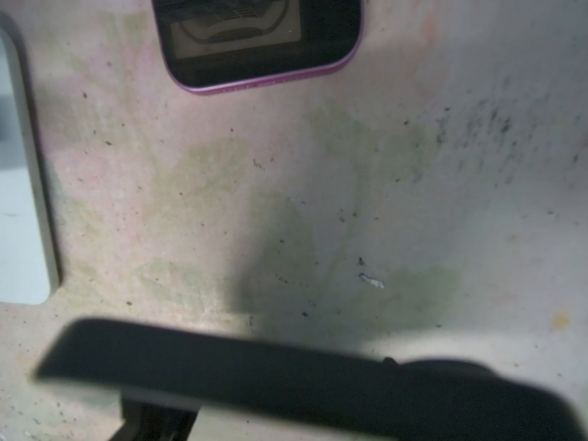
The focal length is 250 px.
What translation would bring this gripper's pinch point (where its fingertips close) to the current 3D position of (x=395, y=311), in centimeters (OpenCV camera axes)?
(5.0, -1.6, 2.0)

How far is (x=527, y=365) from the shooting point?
116 millimetres

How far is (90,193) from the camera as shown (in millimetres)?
107

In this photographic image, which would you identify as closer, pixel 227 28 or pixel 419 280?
pixel 227 28

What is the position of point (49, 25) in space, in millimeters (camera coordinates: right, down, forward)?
(-95, -71, 95)

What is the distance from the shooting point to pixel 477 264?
107 millimetres

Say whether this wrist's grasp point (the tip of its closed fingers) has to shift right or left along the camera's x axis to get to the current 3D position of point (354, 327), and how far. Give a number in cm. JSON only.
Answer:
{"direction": "right", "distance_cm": 3.3}

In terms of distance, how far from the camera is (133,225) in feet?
0.358

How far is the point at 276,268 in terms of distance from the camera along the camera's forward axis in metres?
0.111

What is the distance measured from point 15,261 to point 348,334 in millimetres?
156

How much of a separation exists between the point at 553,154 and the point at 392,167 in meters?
0.058

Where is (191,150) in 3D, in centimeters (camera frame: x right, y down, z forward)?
(-4.3, -2.7, 10.2)

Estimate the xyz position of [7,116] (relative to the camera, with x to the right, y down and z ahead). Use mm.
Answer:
(-113, -38, 94)

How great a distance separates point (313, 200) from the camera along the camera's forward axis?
4.11 inches

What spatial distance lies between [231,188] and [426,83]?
0.271 feet

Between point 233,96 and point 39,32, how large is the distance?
0.262 ft

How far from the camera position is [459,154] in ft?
0.326

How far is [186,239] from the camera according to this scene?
0.359 feet

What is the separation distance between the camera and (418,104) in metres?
0.097

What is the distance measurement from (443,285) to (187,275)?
0.114 meters

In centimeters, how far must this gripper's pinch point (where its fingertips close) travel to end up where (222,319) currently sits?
3.9

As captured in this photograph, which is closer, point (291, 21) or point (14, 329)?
point (291, 21)

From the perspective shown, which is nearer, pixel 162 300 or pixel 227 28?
pixel 227 28

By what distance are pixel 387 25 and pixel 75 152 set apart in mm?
133

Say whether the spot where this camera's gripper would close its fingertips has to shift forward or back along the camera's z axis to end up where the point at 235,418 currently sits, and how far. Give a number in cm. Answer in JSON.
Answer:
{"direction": "back", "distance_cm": 2.3}
